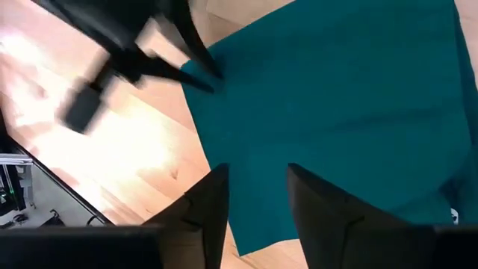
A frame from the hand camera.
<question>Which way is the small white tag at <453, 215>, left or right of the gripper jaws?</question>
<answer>Pretty sure it's right.</answer>
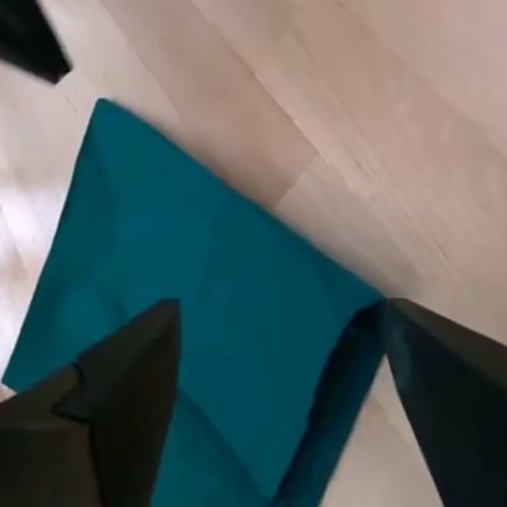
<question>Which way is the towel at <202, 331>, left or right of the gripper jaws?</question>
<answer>Pretty sure it's left.</answer>
